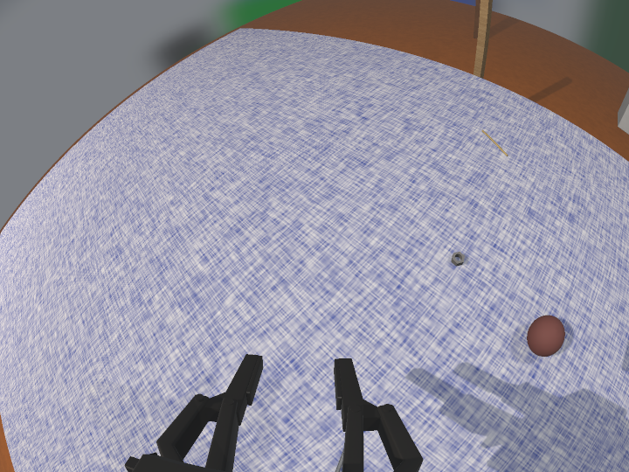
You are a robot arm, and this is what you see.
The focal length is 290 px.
depth of the point at [157, 256]: 369 millimetres
sensor-to-ball near [545, 336] distance: 189 millimetres
camera depth of the nut near [459, 256]: 282 millimetres
further back: the point at [288, 348] or the point at [291, 192]: the point at [291, 192]
the nut near [459, 256] ↔ the ball near [545, 336] distance: 124 millimetres
